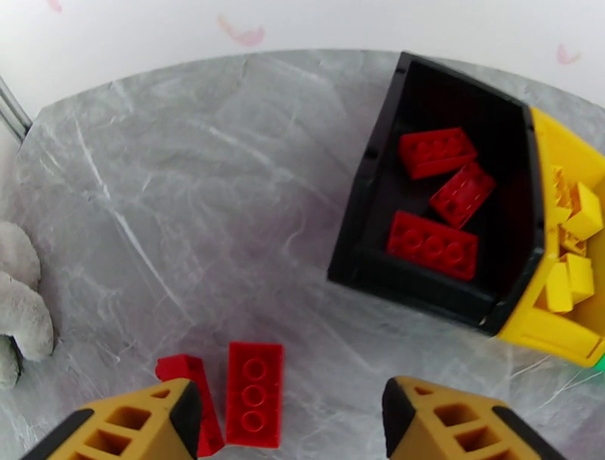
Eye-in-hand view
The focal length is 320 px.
**After turning the image a quarter turn counterclockwise, would the plush grey-white toy sit above or below the studs-up brick near (423, 241)?**
below

**If this photo were printed and then turned round through a half circle, which side would the studs-up brick near (423, 241) be on, left or right?**
left

**Would the plush grey-white toy be on the left or right hand side of a person looking over the camera's shoulder?**
left

